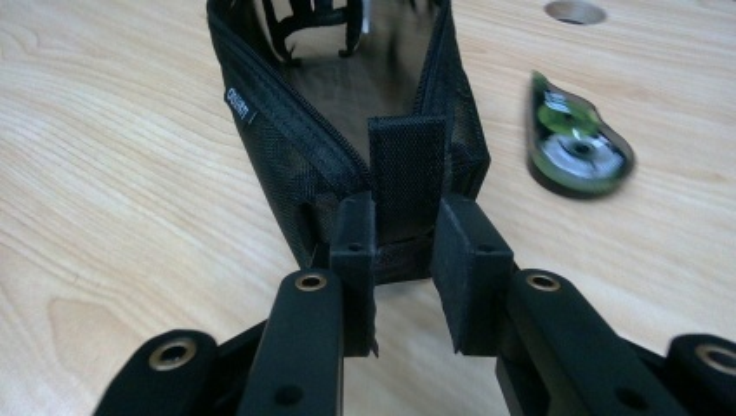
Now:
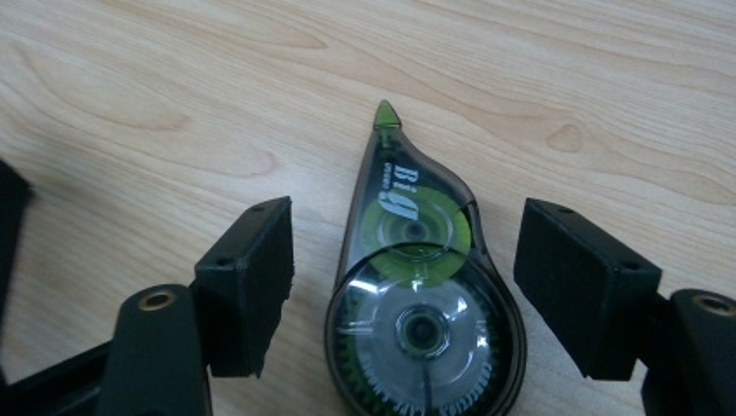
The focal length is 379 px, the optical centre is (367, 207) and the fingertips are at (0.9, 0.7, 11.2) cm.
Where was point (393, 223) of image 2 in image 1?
[556, 114]
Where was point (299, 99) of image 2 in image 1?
[478, 74]
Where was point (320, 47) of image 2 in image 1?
[483, 52]
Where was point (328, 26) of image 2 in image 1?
[485, 43]
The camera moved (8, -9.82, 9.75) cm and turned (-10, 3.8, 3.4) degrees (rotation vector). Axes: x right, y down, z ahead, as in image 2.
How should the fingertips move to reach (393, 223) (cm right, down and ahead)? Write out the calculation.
Match in image 1: (556, 114)
Lens distortion: small
With the camera's turn undone = (556, 114) rotated by (10, -3.8, -3.4) degrees = (528, 33)
Parallax in y = 33 − 223 = -190 px
Pixels from centre = 33 − 207 = -174 px
Depth = (focal length × move down − pixels from centre × move ahead) ÷ parallax = (379 × (-9.82) − (-174) × 9.75) ÷ (-190) = (-3721.78 − (-1696.5)) ÷ (-190) = -2025.28 ÷ (-190) = 10.7 cm
Right of the camera = (x − centre x) × depth ÷ focal length = (393 − 367) × 10.7 ÷ 379 = 0.7 cm
Down from the camera = (y − centre y) × depth ÷ focal length = (223 − 207) × 10.7 ÷ 379 = 0.5 cm
Offset = (right, down, depth) − fingertips = (0.7, 0.5, 10.7) − (0.9, 0.7, 11.2) = (-0.2, -0.2, -0.5) cm
Would the fingertips close on that exact spot? yes
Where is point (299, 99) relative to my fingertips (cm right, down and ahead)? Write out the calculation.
Match in image 1: (478, 74)
Lens distortion: small
With the camera's turn undone = (478, 74) rotated by (10, -3.8, -3.4) degrees = (449, -9)
Parallax in x = 449 − 299 = 150 px
Pixels from centre = 449 − 367 = 82 px
Depth = (focal length × move right − pixels from centre × move ahead) ÷ parallax = (379 × 8 − 82 × 9.75) ÷ 150 = (3032 − 799.5) ÷ 150 = 2232.5 ÷ 150 = 14.9 cm
Right of the camera = (x − centre x) × depth ÷ focal length = (299 − 367) × 14.9 ÷ 379 = -2.7 cm
Down from the camera = (y − centre y) × depth ÷ focal length = (99 − 207) × 14.9 ÷ 379 = -4.2 cm
Offset = (right, down, depth) − fingertips = (-2.7, -4.2, 14.9) − (0.9, 0.7, 11.2) = (-3.6, -4.9, 3.7) cm
Would the fingertips close on that exact spot? no
